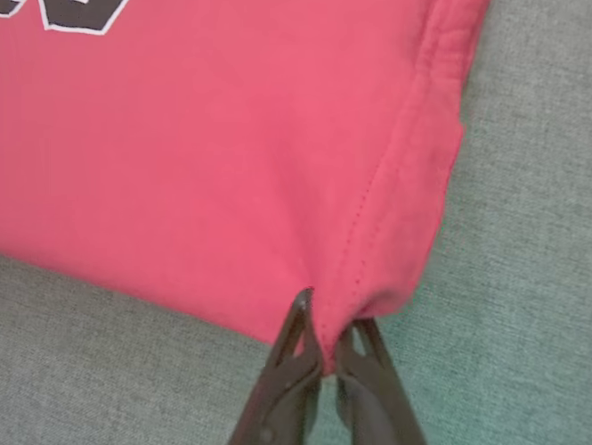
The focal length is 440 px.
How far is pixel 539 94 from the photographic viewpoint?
158 mm

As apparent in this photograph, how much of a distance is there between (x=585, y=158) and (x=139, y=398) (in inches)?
6.96

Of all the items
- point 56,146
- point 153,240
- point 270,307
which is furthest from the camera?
point 56,146

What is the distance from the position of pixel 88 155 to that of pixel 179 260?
5.6 centimetres

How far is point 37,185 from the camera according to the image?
161mm

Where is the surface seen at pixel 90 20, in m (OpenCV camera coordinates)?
(-0.083, -0.081, 0.189)

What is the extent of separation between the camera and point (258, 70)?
16.3 cm

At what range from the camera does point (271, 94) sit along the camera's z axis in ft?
0.515

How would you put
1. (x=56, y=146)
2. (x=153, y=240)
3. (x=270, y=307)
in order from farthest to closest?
(x=56, y=146), (x=153, y=240), (x=270, y=307)

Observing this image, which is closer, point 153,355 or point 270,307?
point 270,307

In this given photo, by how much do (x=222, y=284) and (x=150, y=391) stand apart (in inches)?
2.16

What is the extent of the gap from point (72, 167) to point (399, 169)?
113 millimetres

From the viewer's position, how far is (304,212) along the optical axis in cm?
13.0

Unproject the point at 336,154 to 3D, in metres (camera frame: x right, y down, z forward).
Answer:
(0.013, -0.020, 0.136)

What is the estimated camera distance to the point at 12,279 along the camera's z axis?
176 millimetres

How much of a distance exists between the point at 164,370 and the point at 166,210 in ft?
0.185

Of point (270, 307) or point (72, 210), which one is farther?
point (72, 210)

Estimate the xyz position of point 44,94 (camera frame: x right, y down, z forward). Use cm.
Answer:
(-9.5, -4.8, 17.6)

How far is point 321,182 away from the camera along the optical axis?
13.2 centimetres

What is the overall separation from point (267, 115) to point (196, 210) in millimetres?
40

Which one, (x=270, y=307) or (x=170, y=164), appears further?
(x=170, y=164)

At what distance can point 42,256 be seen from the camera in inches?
6.08

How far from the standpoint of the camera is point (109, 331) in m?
0.162
